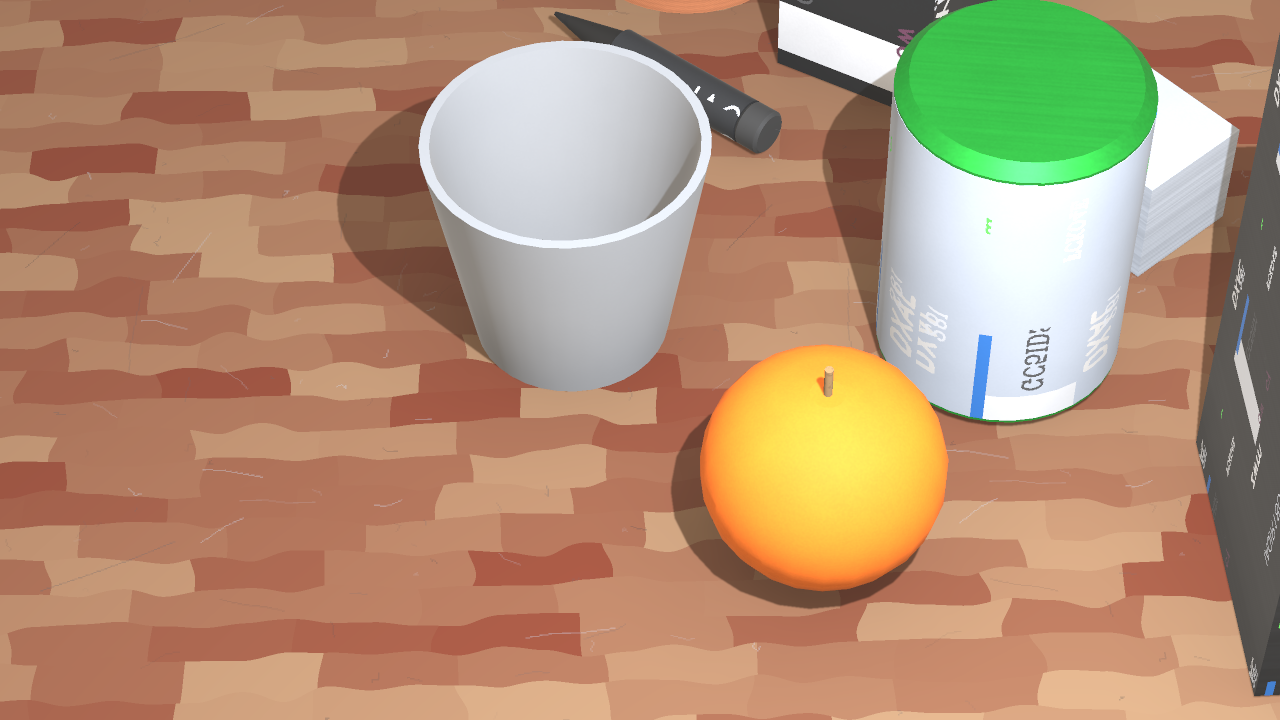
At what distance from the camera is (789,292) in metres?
0.938

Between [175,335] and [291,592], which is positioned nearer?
[291,592]

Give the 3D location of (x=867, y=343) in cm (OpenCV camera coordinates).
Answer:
(7.0, -0.5, 92.4)

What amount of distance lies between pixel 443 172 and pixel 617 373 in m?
0.081

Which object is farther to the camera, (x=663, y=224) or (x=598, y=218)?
(x=598, y=218)

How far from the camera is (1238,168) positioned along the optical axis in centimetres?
97.1

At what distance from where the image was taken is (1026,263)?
33.24 inches

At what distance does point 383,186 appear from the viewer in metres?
0.970

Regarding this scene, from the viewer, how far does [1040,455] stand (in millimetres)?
894

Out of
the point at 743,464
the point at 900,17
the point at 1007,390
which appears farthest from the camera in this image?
the point at 900,17

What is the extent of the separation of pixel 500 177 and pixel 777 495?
158 mm

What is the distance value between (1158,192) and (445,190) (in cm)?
21.7

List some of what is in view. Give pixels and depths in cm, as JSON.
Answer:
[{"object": "can", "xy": [1012, 206], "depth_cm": 82.8}, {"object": "cup", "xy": [567, 180], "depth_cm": 93.0}]

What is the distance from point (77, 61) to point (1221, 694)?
17.15 inches

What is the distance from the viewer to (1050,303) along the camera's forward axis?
858 mm

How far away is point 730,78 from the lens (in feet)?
3.284

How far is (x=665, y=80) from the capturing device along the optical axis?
891 millimetres

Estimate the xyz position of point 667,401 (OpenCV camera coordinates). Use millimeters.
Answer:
(8, 13, 909)
